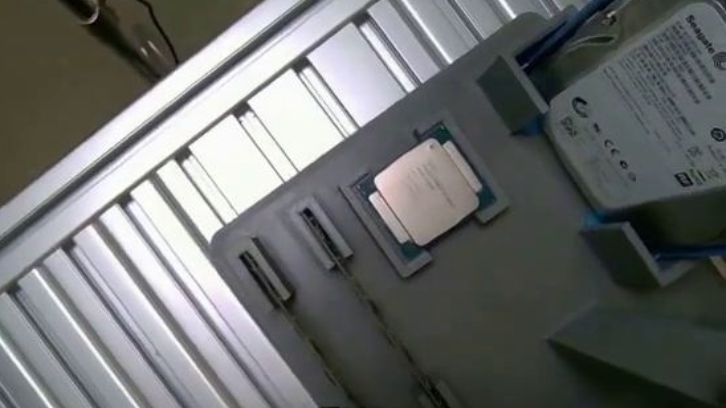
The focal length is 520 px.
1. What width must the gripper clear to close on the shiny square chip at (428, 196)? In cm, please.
about 4.3 centimeters
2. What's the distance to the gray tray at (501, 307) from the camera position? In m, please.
about 0.267 meters
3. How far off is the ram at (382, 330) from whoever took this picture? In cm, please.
about 27.0 centimeters
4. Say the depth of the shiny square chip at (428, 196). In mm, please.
about 253 millimeters
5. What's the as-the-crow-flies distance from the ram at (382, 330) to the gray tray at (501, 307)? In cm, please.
about 6.2 centimeters
